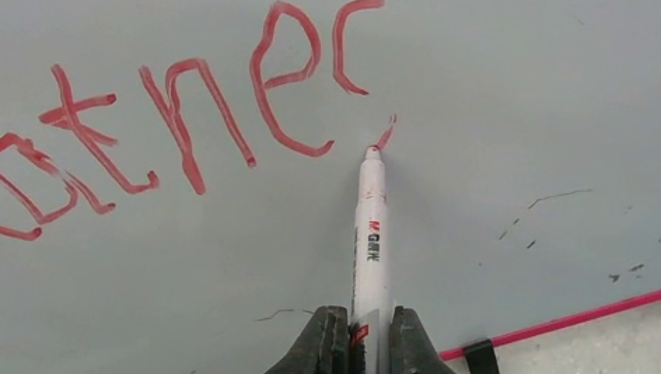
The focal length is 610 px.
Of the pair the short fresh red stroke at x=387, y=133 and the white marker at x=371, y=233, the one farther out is the short fresh red stroke.
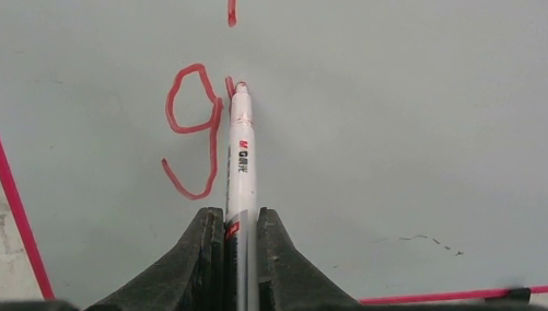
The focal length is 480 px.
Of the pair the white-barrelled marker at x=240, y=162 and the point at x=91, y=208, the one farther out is the point at x=91, y=208.
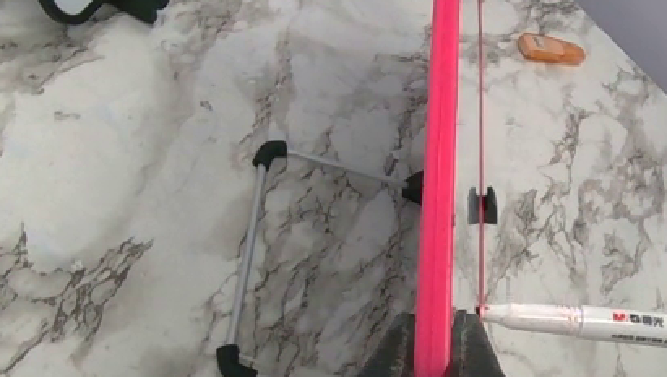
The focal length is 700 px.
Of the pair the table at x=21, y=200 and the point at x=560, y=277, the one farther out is the point at x=560, y=277.
